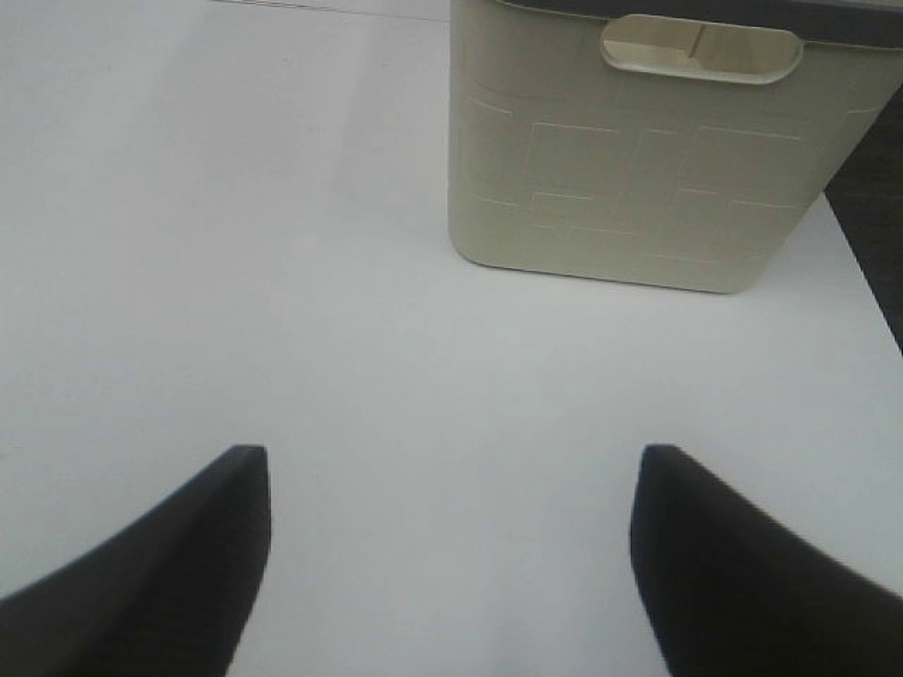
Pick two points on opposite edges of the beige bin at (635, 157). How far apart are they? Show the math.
Physical size ≈ 21.1 cm
Edges: (449, 146), (855, 146)
Size in the image = 855 - 449 = 406 px
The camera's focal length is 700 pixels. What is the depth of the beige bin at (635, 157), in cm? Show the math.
Distance = focal length · physical size / size in the image = 700 · 21.1 / 406 = 36.4 cm
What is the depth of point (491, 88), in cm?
35.1
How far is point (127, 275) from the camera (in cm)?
45.1
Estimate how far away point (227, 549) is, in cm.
9.9
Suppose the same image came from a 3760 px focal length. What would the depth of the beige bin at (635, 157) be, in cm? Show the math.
Distance = focal length · physical size / size in the image = 3760 · 21.1 / 406 = 195.4 cm
